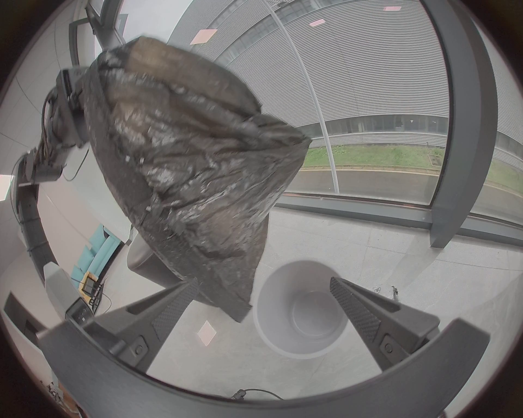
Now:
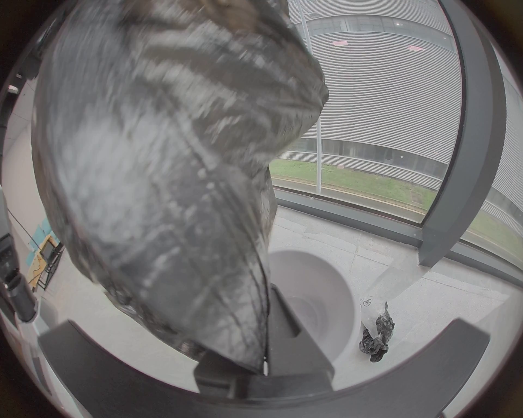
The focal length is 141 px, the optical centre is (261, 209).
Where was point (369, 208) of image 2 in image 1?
[376, 199]
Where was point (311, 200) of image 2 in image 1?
[322, 201]
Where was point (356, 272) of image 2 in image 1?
[369, 262]
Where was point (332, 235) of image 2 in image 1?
[344, 231]
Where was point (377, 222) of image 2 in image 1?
[385, 212]
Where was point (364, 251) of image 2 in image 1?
[376, 242]
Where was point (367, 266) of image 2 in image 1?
[379, 255]
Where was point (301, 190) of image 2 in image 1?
[311, 192]
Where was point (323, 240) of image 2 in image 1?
[337, 237]
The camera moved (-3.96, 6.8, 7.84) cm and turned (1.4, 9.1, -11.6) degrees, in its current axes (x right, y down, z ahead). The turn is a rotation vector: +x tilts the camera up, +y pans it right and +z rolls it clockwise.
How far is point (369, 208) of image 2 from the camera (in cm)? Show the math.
In image 1: (376, 199)
Lens distortion: too large to triangulate
Estimated depth ~ 51.0 cm
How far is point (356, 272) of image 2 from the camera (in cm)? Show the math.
In image 1: (369, 262)
Lens distortion: too large to triangulate
Estimated depth ~ 39.7 cm
